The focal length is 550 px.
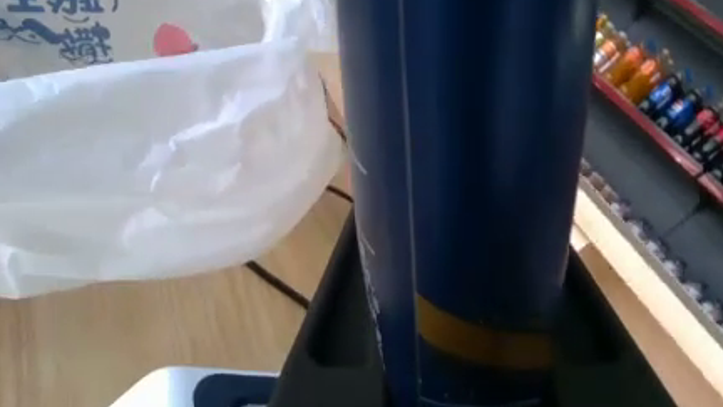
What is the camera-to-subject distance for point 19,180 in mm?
180

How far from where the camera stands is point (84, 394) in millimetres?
219

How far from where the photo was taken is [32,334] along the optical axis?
22.3 centimetres

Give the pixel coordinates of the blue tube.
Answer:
(457, 156)

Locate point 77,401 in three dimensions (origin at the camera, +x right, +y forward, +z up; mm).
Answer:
(-107, 214, -75)

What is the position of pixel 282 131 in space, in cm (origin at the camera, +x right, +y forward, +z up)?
(-3.2, 22.7, 2.9)

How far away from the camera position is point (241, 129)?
0.687ft

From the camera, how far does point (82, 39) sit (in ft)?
1.243

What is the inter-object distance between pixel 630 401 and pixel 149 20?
409mm

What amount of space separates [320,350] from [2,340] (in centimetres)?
18.8

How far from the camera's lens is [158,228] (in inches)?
8.28

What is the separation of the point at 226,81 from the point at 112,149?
4.6 centimetres

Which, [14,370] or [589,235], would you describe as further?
[589,235]

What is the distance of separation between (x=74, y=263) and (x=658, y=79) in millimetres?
2277

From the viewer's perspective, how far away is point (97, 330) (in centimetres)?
24.3

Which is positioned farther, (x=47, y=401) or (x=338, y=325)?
(x=47, y=401)

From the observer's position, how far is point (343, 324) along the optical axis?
0.277ft
